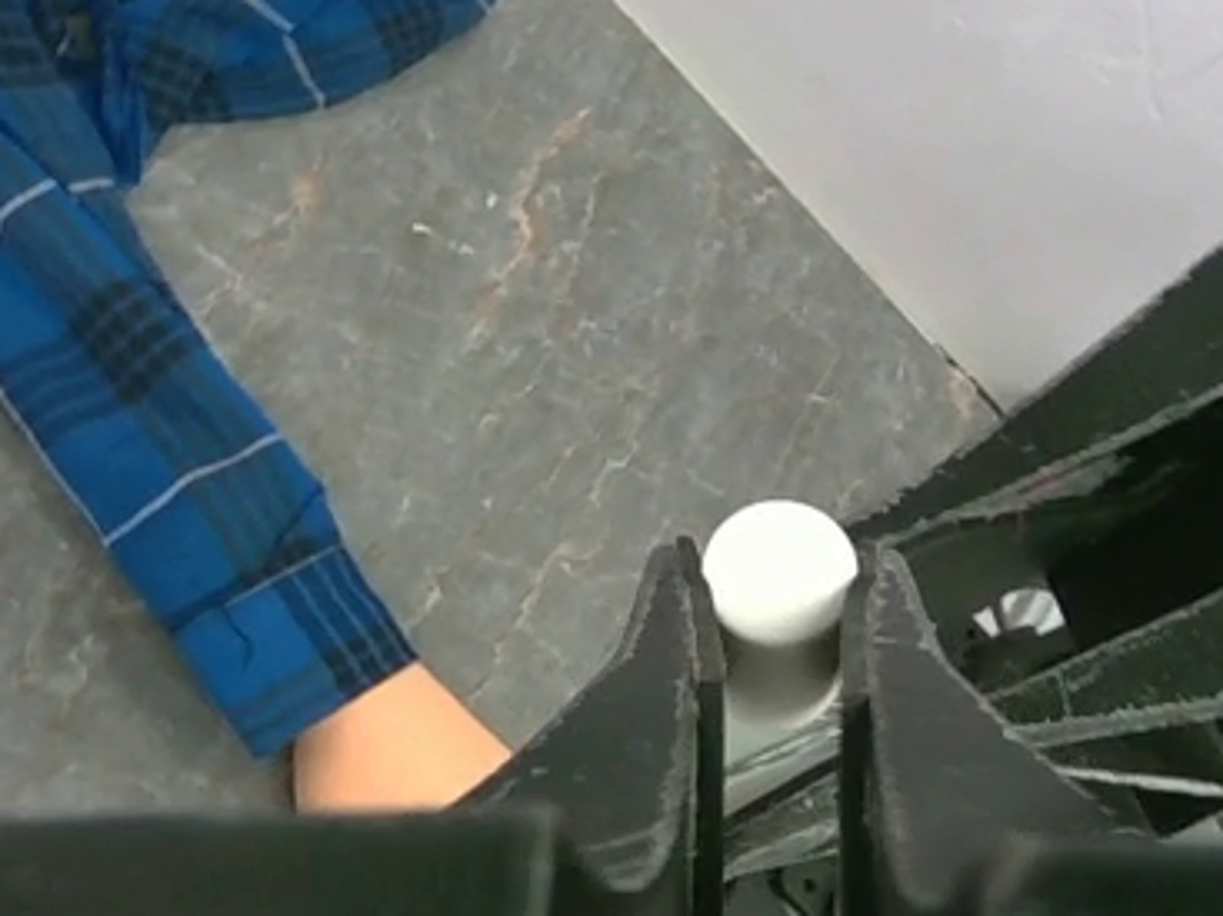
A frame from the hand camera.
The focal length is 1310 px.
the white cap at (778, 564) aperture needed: 1.5 centimetres
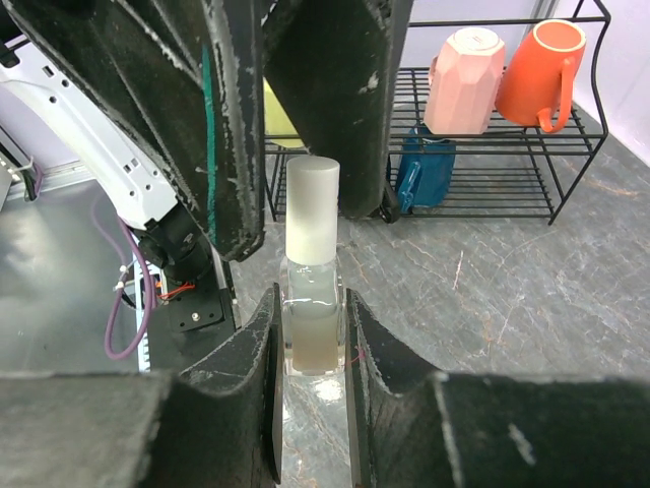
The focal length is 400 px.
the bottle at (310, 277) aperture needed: 1.8 centimetres
